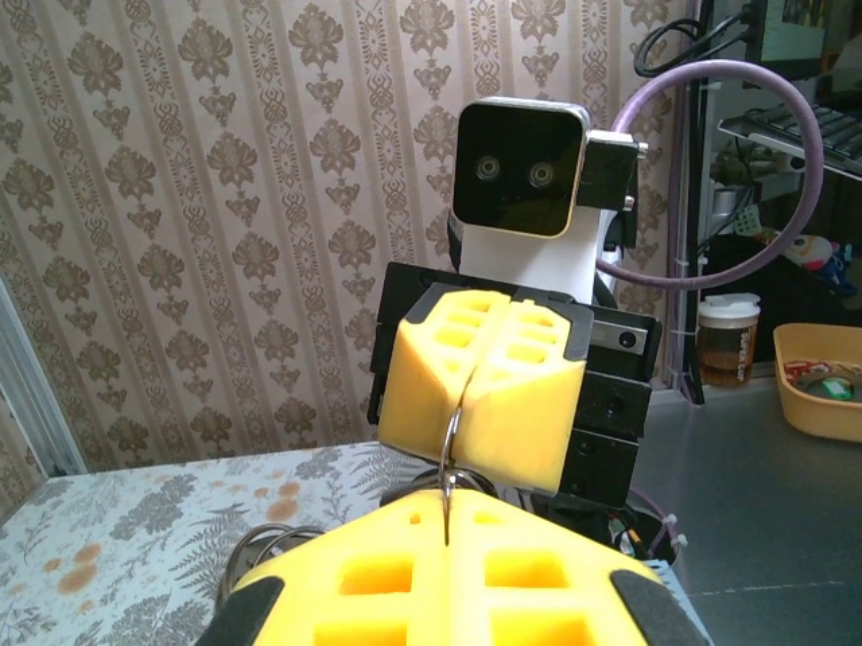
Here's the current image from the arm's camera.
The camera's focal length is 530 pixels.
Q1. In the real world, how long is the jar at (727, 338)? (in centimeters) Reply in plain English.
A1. Tip to tip, the jar at (727, 338) measures about 14.1 cm.

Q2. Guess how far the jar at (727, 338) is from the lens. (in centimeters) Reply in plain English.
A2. In this image, the depth of the jar at (727, 338) is roughly 78.8 cm.

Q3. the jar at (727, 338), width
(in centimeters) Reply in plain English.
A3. A gripper closing on the jar at (727, 338) needs an opening of about 8.0 cm.

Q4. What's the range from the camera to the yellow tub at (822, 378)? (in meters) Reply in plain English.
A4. The yellow tub at (822, 378) sits 0.772 m from the camera.

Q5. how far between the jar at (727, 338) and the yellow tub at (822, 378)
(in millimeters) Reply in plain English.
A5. Going straight from the jar at (727, 338) to the yellow tub at (822, 378) covers 147 mm.

